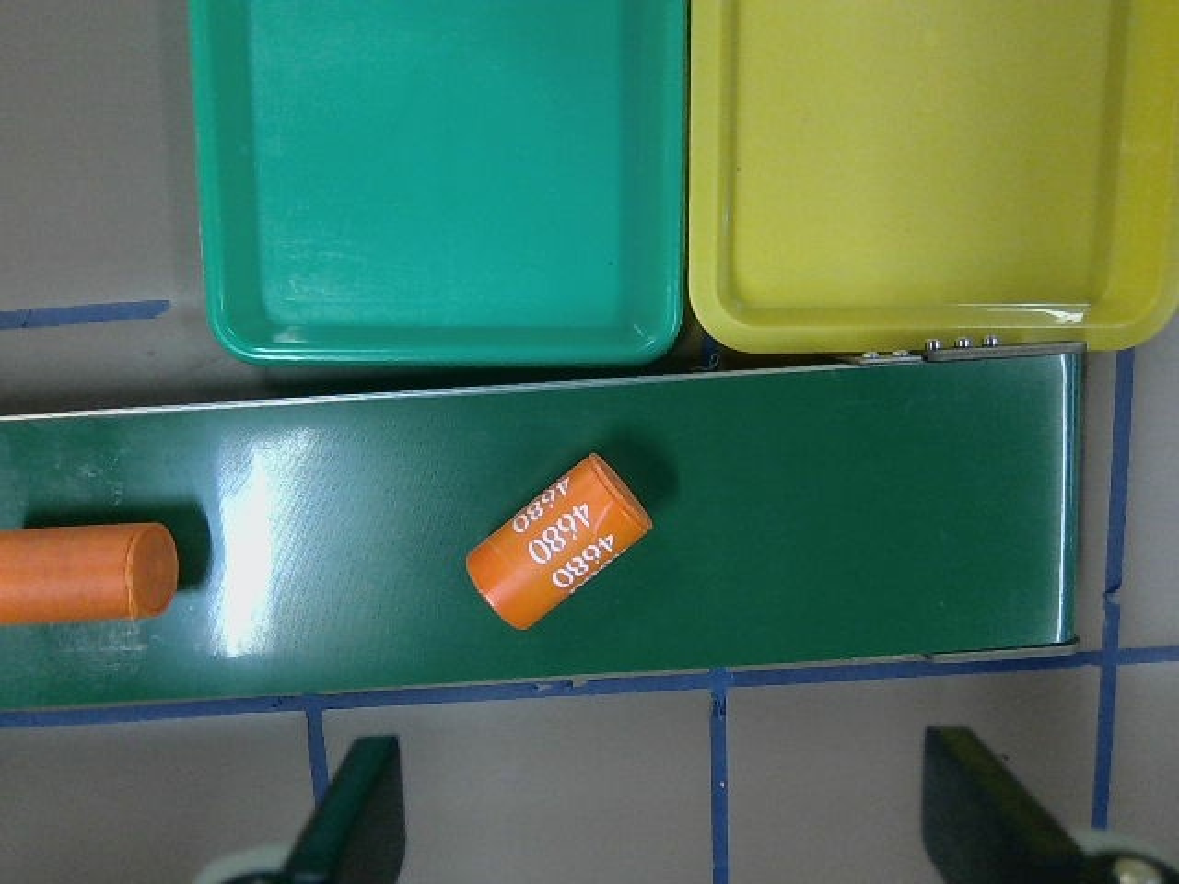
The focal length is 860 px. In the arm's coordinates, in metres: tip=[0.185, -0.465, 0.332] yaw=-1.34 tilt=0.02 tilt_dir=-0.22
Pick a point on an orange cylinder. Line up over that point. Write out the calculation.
Orange cylinder: at (586, 516)
Spot straight below the gripper: (617, 518)
Offset right in the picture: about -0.014 m
Offset up in the picture: about 0.001 m
Picture right, in the arm's axes = (cos(yaw), sin(yaw)) = (cos(-1.34), sin(-1.34)) = (0.229, -0.973)
Picture up, in the arm's axes = (-sin(yaw), cos(yaw)) = (0.973, 0.229)
Move = offset right * picture right + offset up * picture up = -0.014 * (0.229, -0.973) + 0.001 * (0.973, 0.229) = (-0.002, 0.014) m
Goal = tip + move = (0.185, -0.465) + (-0.002, 0.014) = (0.183, -0.451) m
Length of the move = sqrt((-0.002)^2 + 0.014^2) = 0.014 m
Lined up before the move (within 0.02 m)? 0.014 < 0.02, so yes
